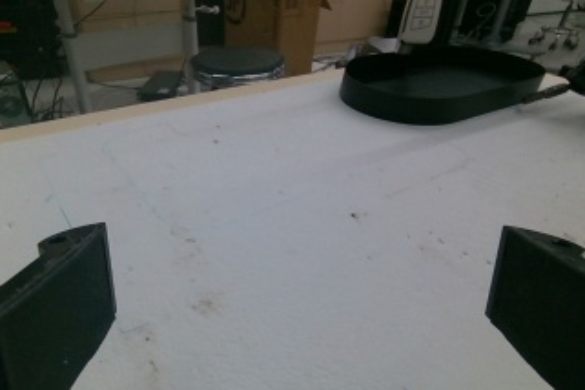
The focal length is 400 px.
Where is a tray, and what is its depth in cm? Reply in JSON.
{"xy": [438, 86], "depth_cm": 54.0}
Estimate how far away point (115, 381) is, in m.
0.174
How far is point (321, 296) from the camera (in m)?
0.221
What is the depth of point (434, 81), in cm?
55.5
